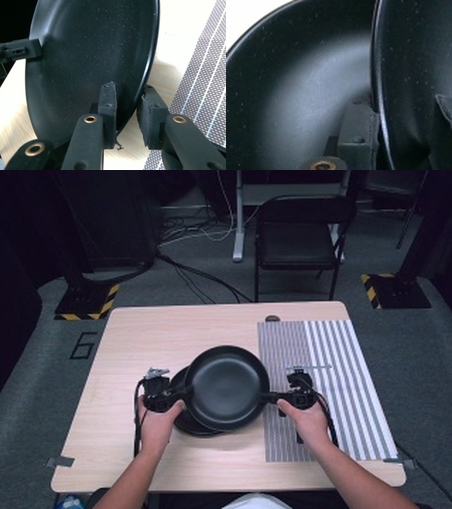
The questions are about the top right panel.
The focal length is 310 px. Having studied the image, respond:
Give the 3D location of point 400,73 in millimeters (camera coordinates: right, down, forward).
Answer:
(22, -4, 107)

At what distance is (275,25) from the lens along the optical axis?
0.527ft

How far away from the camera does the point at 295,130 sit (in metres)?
0.156

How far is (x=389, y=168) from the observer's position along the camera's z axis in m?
0.088

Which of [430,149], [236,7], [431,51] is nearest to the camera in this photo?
[430,149]

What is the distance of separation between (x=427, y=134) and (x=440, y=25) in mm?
50

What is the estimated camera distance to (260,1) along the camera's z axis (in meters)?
0.222

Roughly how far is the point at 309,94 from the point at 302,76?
0.010 meters

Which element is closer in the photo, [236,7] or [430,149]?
[430,149]

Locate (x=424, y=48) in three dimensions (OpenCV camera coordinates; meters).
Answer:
(0.035, -0.015, 0.120)

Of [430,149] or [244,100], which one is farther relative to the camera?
[244,100]

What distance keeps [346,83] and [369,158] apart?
0.104 meters

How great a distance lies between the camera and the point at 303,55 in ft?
0.556

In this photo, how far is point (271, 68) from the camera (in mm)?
156

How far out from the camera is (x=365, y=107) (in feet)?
0.317

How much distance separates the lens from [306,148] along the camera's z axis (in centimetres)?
15.5

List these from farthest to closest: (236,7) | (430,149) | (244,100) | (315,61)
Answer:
(236,7)
(315,61)
(244,100)
(430,149)

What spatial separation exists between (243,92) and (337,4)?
2.91 inches

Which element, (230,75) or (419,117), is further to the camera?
(230,75)

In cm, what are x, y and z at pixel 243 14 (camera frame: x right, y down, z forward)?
(-6.1, -4.5, 21.2)

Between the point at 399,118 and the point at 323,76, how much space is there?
0.267 feet

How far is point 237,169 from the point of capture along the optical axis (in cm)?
13.1

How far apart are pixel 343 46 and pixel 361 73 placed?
1.9 cm
